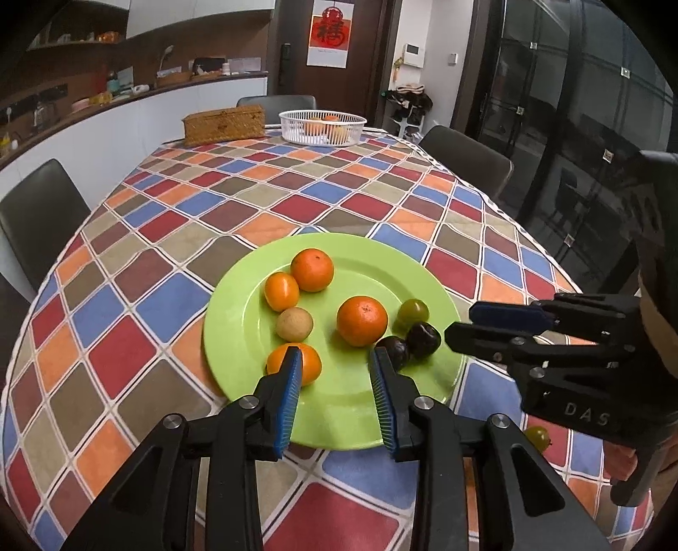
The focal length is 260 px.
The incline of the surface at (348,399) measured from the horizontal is 24 deg.
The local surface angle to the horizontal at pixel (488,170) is 64 deg.
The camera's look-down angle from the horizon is 42 deg.
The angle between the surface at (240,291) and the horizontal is 18 deg.
